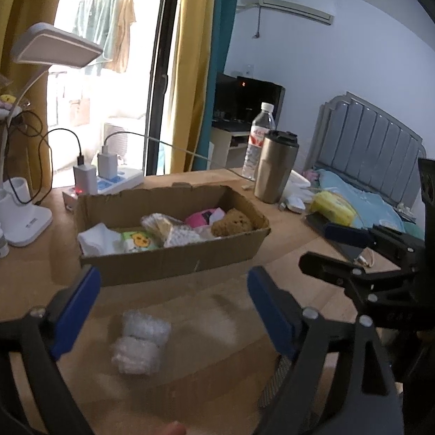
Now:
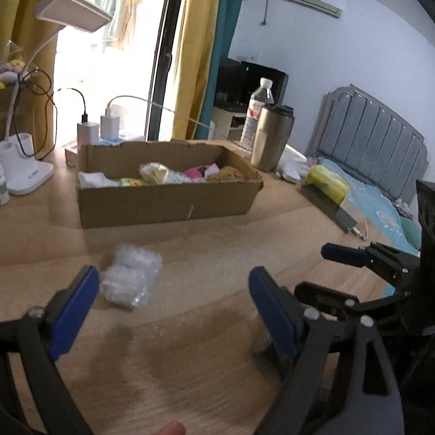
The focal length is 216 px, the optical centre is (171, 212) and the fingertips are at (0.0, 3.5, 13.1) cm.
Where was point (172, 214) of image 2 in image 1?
[178, 270]
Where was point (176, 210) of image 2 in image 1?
[182, 266]
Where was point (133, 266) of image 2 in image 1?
[143, 337]
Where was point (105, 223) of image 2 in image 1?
[110, 283]
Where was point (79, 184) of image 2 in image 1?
[80, 249]
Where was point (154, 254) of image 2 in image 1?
[163, 323]
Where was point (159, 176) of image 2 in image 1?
[163, 231]
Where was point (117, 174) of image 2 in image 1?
[118, 223]
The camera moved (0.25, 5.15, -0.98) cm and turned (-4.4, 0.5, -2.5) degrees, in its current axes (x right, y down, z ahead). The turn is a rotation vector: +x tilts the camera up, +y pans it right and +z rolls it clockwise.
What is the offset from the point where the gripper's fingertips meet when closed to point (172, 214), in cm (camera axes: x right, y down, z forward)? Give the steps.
In image 1: (178, 270)
Lens distortion: small
With the camera's turn undone = (178, 270) rotated by (4.4, -0.5, 2.5) degrees = (174, 253)
Disparity in y = 253 - 214 = 39 px
Pixels from centre = 253 - 212 = 41 px
Depth = (focal length × move down - pixels from centre × move ahead) / disparity = (216 × 5.15 - 41 × (-0.98)) / 39 = (1112.4 - (-40.18)) / 39 = 1152.58 / 39 = 29.6 cm
Right of the camera = (x - centre x) × depth / focal length = (172 - 171) × 29.6 / 216 = 0.1 cm
Down from the camera = (y - centre y) × depth / focal length = (214 - 212) × 29.6 / 216 = 0.3 cm
From the fingertips = (right, down, depth) - fingertips = (0.1, 0.3, 29.6) - (0.0, 3.5, 13.1) = (0.1, -3.2, 16.5) cm
Between the fingers? no
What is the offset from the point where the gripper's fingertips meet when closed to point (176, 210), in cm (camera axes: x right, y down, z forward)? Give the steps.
In image 1: (182, 266)
Lens distortion: small
With the camera's turn undone = (182, 266) rotated by (4.4, -0.5, 2.5) degrees = (178, 249)
Disparity in y = 249 - 210 = 39 px
Pixels from centre = 249 - 212 = 37 px
Depth = (focal length × move down - pixels from centre × move ahead) / disparity = (216 × 5.15 - 37 × (-0.98)) / 39 = (1112.4 - (-36.26)) / 39 = 1148.66 / 39 = 29.5 cm
Right of the camera = (x - centre x) × depth / focal length = (176 - 171) × 29.5 / 216 = 0.7 cm
Down from the camera = (y - centre y) × depth / focal length = (210 - 212) × 29.5 / 216 = -0.3 cm
From the fingertips = (right, down, depth) - fingertips = (0.7, -0.3, 29.5) - (0.0, 3.5, 13.1) = (0.7, -3.8, 16.4) cm
Between the fingers? no
